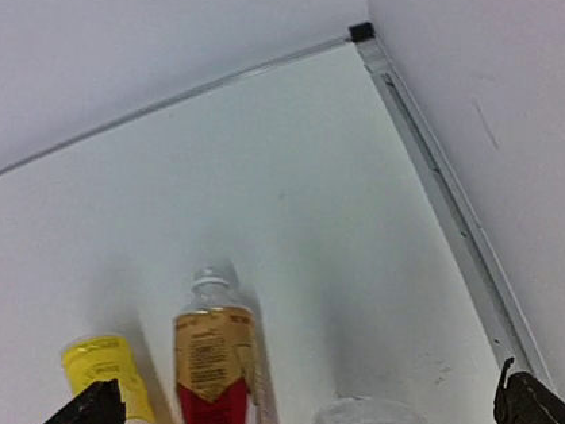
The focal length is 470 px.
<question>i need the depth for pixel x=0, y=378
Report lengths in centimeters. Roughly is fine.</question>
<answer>The camera is 45 centimeters from pixel x=0, y=378.</answer>
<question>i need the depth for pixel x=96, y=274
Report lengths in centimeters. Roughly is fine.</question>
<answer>The camera is 49 centimeters from pixel x=96, y=274.</answer>
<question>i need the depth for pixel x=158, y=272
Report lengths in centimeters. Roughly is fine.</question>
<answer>The camera is 47 centimeters from pixel x=158, y=272.</answer>
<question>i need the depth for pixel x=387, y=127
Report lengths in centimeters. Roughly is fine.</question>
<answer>The camera is 49 centimeters from pixel x=387, y=127.</answer>
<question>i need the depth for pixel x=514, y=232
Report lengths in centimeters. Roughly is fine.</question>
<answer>The camera is 34 centimeters from pixel x=514, y=232.</answer>
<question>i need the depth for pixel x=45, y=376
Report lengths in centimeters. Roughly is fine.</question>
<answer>The camera is 44 centimeters from pixel x=45, y=376.</answer>
